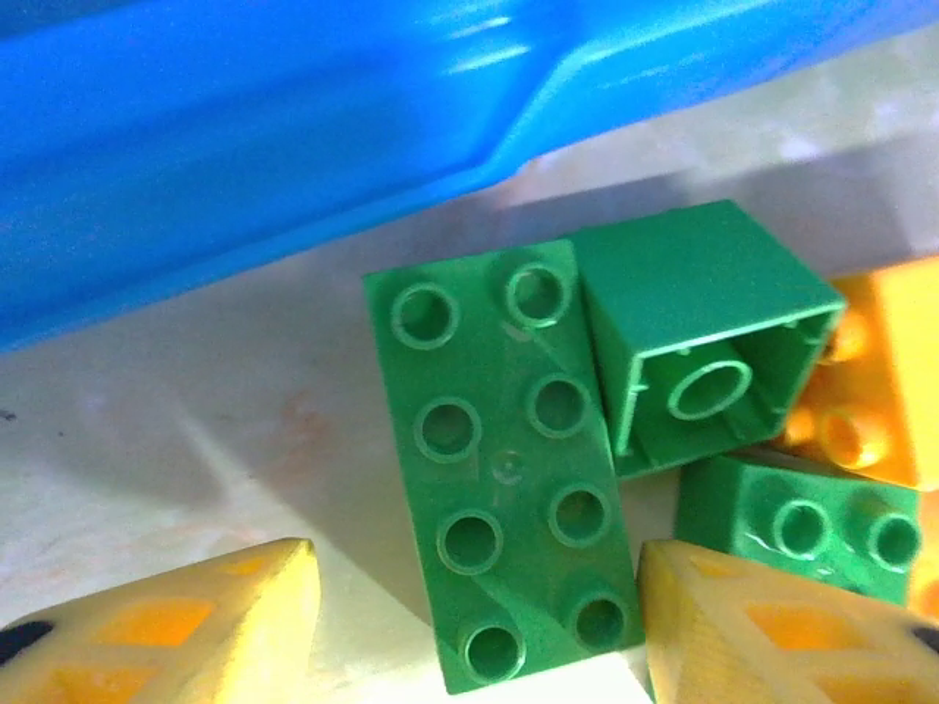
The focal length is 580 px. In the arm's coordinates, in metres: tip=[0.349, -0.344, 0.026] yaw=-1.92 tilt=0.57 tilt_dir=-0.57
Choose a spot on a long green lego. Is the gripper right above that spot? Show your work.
Long green lego: pixel (499, 499)
Going straight down, the gripper lands at: (476, 531)
Gap right in the picture ≈ 0.001 m
Gap up in the picture ≈ 0.008 m
Picture right, in the arm's axes = (cos(yaw), sin(yaw)) = (cos(-1.92), sin(-1.92)) = (-0.342, -0.940)
Picture up, in the arm's axes = (-sin(yaw), cos(yaw)) = (0.940, -0.342)
Move = gap right × picture right + gap up × picture up = 0.001 × (-0.342, -0.940) + 0.008 × (0.940, -0.342) = (0.007, -0.004) m
New position = tip + move = (0.349, -0.344) + (0.007, -0.004) = (0.356, -0.348) m
Distance to move = √(0.007² + (-0.004)²) = 0.008 m
Lined up (within 0.02 m)? 0.008 < 0.02, so yes
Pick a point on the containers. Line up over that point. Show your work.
Containers: pixel (294, 118)
Going straight down, the gripper lands at: (476, 531)
Gap right in the picture ≈ -0.022 m
Gap up in the picture ≈ 0.047 m
Picture right, in the arm's axes = (cos(yaw), sin(yaw)) = (cos(-1.92), sin(-1.92)) = (-0.342, -0.940)
Picture up, in the arm's axes = (-sin(yaw), cos(yaw)) = (0.940, -0.342)
Move = gap right × picture right + gap up × picture up = -0.022 × (-0.342, -0.940) + 0.047 × (0.940, -0.342) = (0.052, 0.005) m
New position = tip + move = (0.349, -0.344) + (0.052, 0.005) = (0.401, -0.339) m
Distance to move = √(0.052² + 0.005²) = 0.052 m
Lined up before the move (within 0.02 m)? 0.052 ≥ 0.02, so no
